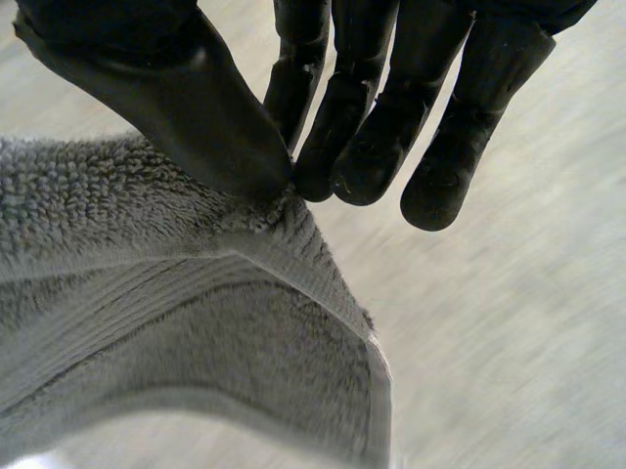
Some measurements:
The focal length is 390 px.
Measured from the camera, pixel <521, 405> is 19.6 in away.
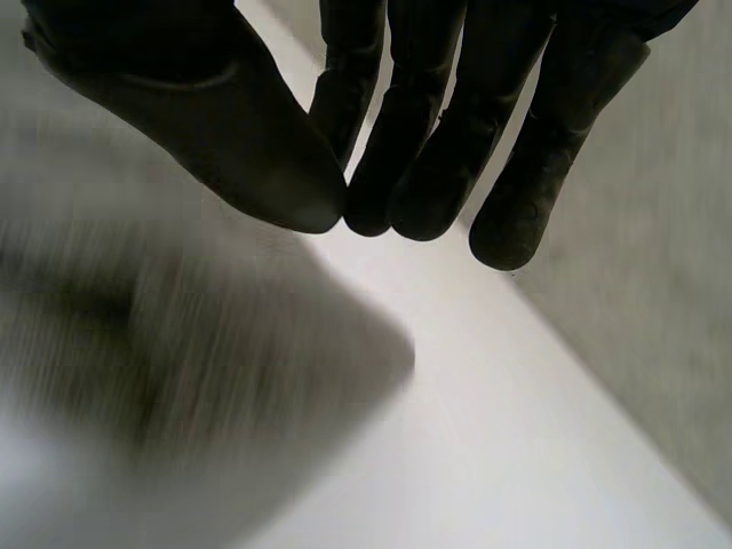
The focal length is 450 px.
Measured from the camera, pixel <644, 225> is 21.6 in away.
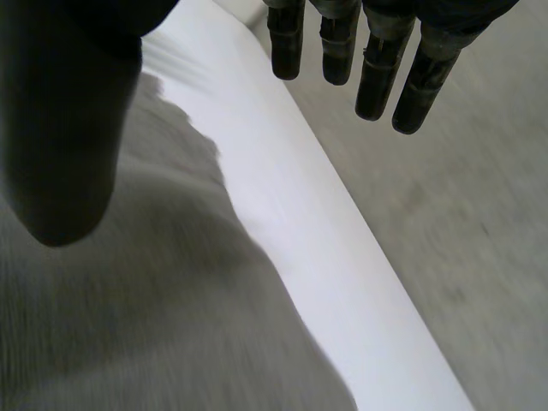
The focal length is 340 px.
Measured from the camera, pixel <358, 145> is 27.1 in away.
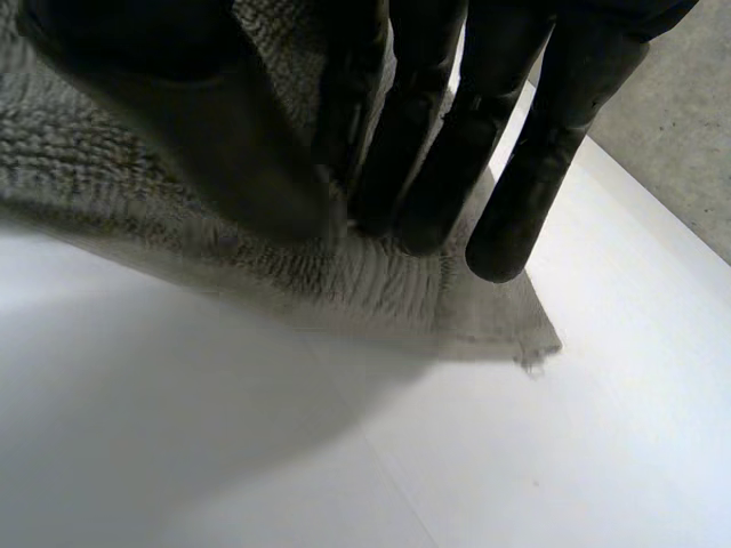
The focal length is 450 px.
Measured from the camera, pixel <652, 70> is 19.7 in away.
